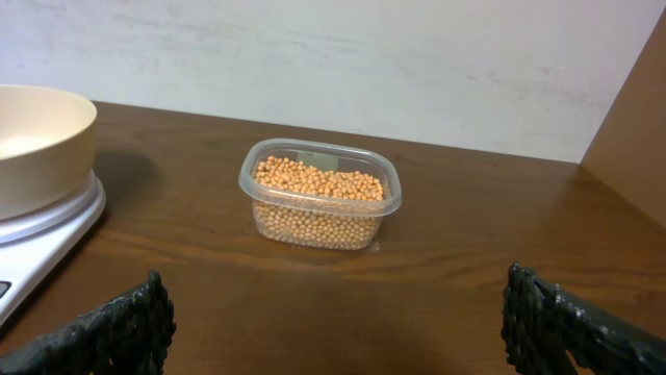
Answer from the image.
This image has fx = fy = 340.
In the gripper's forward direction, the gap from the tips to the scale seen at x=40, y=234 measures 165 mm.
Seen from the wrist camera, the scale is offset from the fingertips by 244 mm to the left.
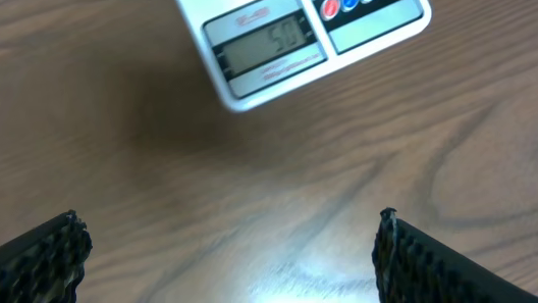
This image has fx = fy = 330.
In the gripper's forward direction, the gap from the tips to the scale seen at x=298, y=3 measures 158 mm.
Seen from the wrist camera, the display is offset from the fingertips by 26 mm to the right.
